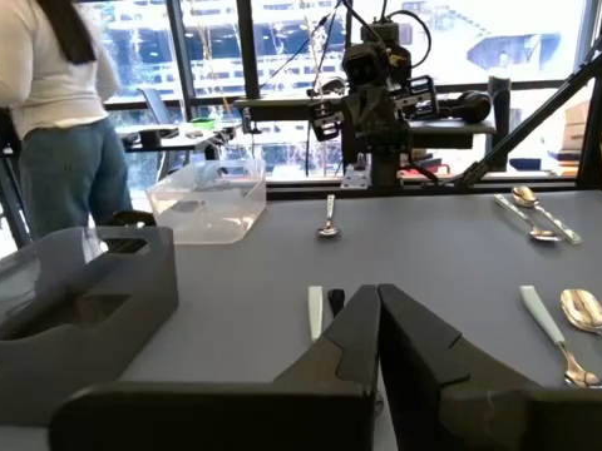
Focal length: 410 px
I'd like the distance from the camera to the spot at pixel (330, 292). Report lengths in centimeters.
Roughly 43.9 centimeters from the viewpoint.
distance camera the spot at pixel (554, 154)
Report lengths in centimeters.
I'd say 275.5 centimeters.
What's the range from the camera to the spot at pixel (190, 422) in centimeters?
Somewhere near 3.6 centimeters.
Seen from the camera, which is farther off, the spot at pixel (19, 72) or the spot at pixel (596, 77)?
the spot at pixel (19, 72)
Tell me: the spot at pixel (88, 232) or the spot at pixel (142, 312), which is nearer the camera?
Looks like the spot at pixel (142, 312).
